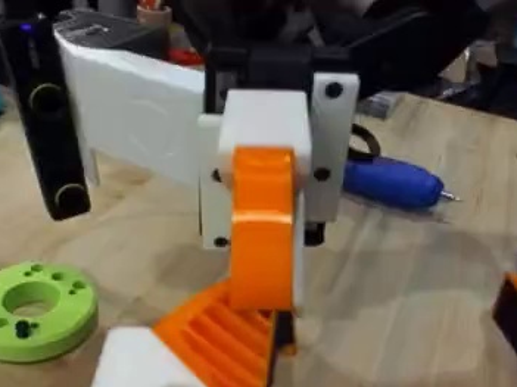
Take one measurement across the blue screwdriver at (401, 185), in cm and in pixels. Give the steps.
Real size ≈ 4.7 cm
Opposite edges: (396, 208), (407, 164)
Apparent size = √((407 - 396)² + (208 - 164)²) = 45 px
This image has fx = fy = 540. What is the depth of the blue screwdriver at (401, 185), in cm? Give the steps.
Depth = focal length × real size / apparent size = 540 × 4.7 / 45 = 56.4 cm
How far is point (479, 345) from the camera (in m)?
0.425
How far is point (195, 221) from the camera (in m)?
0.515
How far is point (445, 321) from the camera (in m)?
0.441
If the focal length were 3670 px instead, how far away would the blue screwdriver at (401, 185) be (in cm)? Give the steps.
Depth = focal length × real size / apparent size = 3670 × 4.7 / 45 = 383.3 cm
